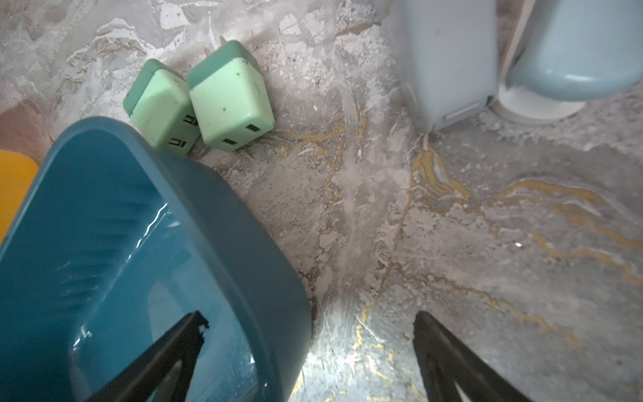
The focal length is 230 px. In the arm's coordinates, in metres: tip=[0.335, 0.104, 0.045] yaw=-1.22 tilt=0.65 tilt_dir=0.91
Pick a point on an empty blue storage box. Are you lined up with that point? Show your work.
Empty blue storage box: at (104, 226)
Spot straight below the gripper: (333, 301)
Error right in the image ≈ -0.151 m
Error up in the image ≈ 0.035 m
Image right, in the arm's axes = (cos(yaw), sin(yaw)) = (cos(-1.22), sin(-1.22)) = (0.344, -0.939)
Image up, in the arm's axes = (-sin(yaw), cos(yaw)) = (0.939, 0.344)
Move = error right × image right + error up × image up = -0.151 × (0.344, -0.939) + 0.035 × (0.939, 0.344) = (-0.019, 0.154) m
Target = tip + move = (0.335, 0.104) + (-0.019, 0.154) = (0.316, 0.258) m
Distance to move = √((-0.019)² + 0.154²) = 0.155 m
Lined up (within 0.02 m)? 0.155 ≥ 0.02, so no
